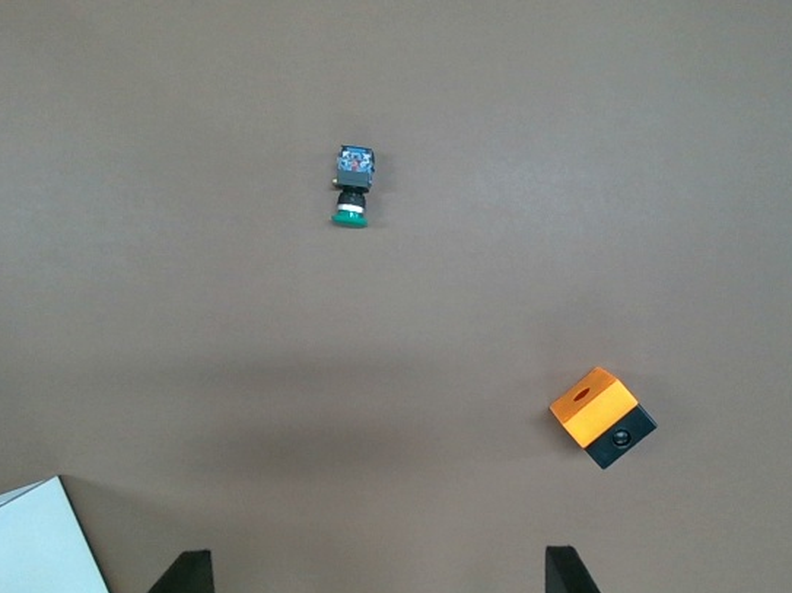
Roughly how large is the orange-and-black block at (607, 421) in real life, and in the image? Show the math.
Real size ~ 8.8 cm
Opposite edges: (576, 385), (630, 448)
Size in pixels = sqrt((630 - 576)**2 + (448 - 385)**2) = 83 px
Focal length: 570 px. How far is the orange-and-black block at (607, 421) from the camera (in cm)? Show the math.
Depth = focal length * real size / size in pixels = 570 * 8.8 / 83 = 60.4 cm
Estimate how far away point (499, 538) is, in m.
0.670
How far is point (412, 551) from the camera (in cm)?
67.8
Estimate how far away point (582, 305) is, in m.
0.620
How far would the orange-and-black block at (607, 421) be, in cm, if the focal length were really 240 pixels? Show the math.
Depth = focal length * real size / size in pixels = 240 * 8.8 / 83 = 25.4 cm
